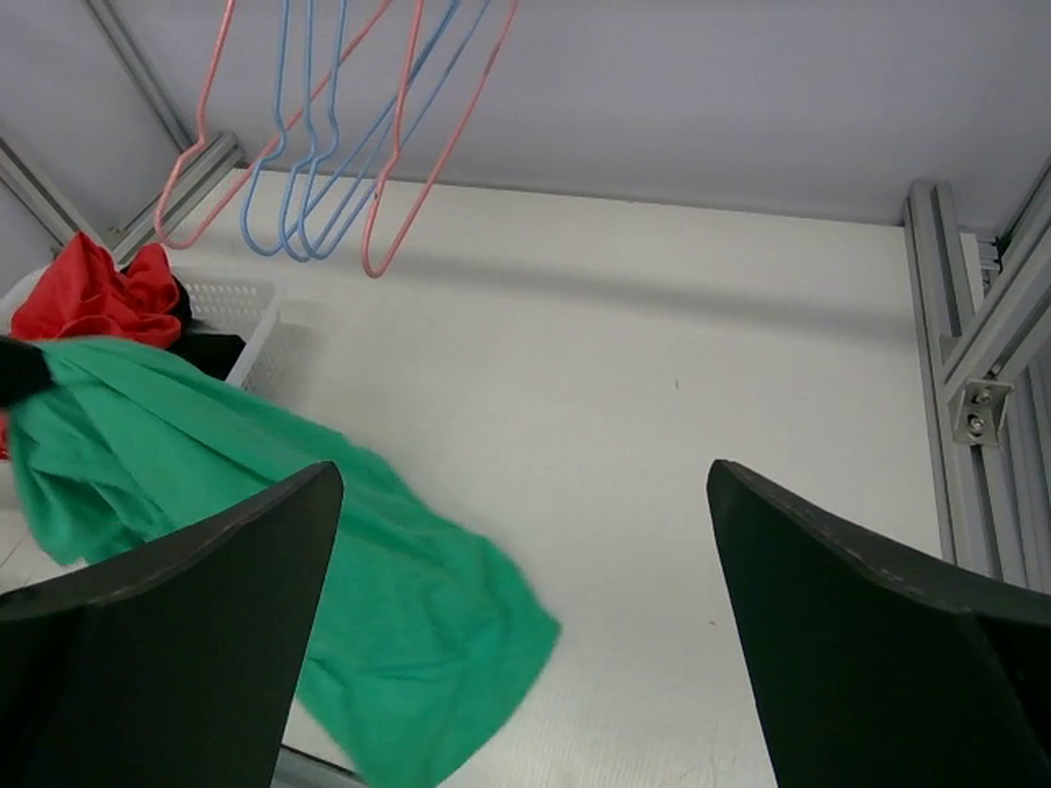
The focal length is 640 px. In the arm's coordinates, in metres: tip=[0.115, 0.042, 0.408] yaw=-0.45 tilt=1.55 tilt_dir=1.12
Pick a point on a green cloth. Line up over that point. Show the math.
Green cloth: at (432, 639)
Going straight down, the gripper lands at: (594, 762)
Offset right in the picture ≈ -0.113 m
Offset up in the picture ≈ 0.077 m
Picture right, in the arm's axes = (cos(yaw), sin(yaw)) = (cos(-0.45), sin(-0.45)) = (0.900, -0.435)
Picture up, in the arm's axes = (-sin(yaw), cos(yaw)) = (0.435, 0.900)
Move = offset right × picture right + offset up × picture up = -0.113 × (0.900, -0.435) + 0.077 × (0.435, 0.900) = (-0.068, 0.118) m
New position = tip + move = (0.115, 0.042) + (-0.068, 0.118) = (0.047, 0.160) m
Distance to move = √((-0.068)² + 0.118²) = 0.136 m
Lined up before the move (within 0.02 m)? 0.136 ≥ 0.02, so no
